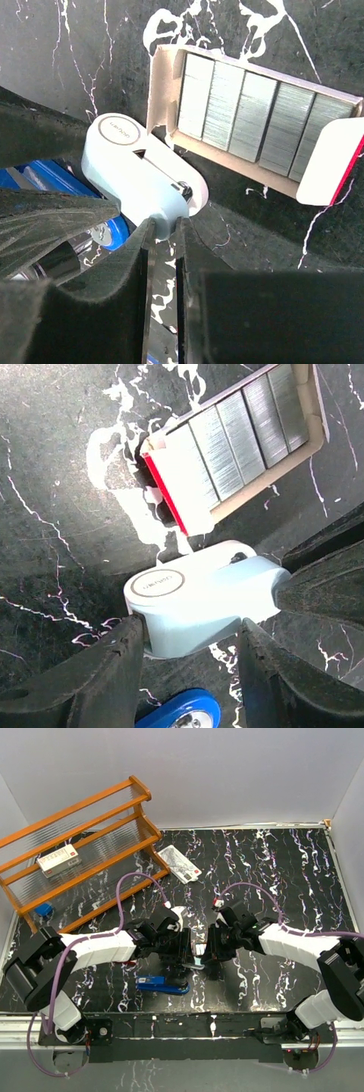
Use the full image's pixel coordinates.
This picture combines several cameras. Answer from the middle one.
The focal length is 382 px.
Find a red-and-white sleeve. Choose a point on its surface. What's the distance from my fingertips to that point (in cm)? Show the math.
Where the fingertips would meet: pixel (188, 624), depth: about 14.9 cm
Red-and-white sleeve: pixel (242, 439), depth: about 15.0 cm
Forward = object depth - fingertip depth = 15.0 - 14.9 = 0.1 cm
Right of the fingertips: about 2.1 cm
Down from the fingertips: about -7.3 cm
Total distance = sqrt(forward^2 + right^2 + down^2) = sqrt(0.1^2 + 2.1^2 + (-7.3)^2) = 7.6 cm
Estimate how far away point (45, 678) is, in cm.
8.6
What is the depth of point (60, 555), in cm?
13.5
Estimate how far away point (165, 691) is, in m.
0.186
